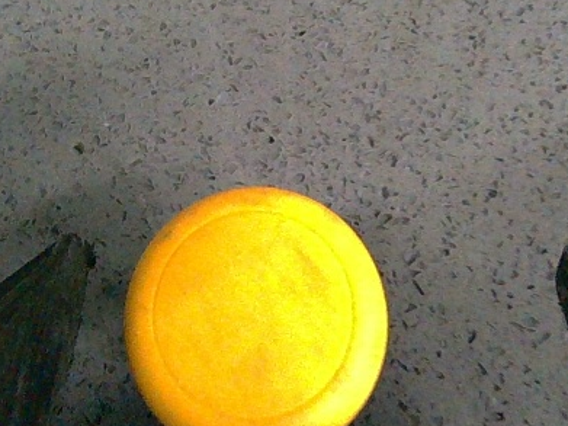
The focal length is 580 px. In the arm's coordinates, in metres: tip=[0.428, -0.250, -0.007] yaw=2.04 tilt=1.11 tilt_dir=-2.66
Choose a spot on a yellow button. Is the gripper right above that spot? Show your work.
Yellow button: pixel (257, 324)
Spot straight below the gripper: (314, 257)
Offset right in the image ≈ -0.009 m
Offset up in the image ≈ -0.016 m
Image right, in the arm's axes = (cos(yaw), sin(yaw)) = (cos(2.04), sin(2.04)) = (-0.452, 0.892)
Image up, in the arm's axes = (-sin(yaw), cos(yaw)) = (-0.892, -0.452)
Move = offset right × image right + offset up × image up = -0.009 × (-0.452, 0.892) + (-0.016) × (-0.892, -0.452) = (0.018, -0.001) m
New position = tip + move = (0.428, -0.250) + (0.018, -0.001) = (0.446, -0.251) m
Distance to move = √(0.018² + (-0.001)²) = 0.018 m
Lined up (within 0.02 m)? 0.018 < 0.02, so yes
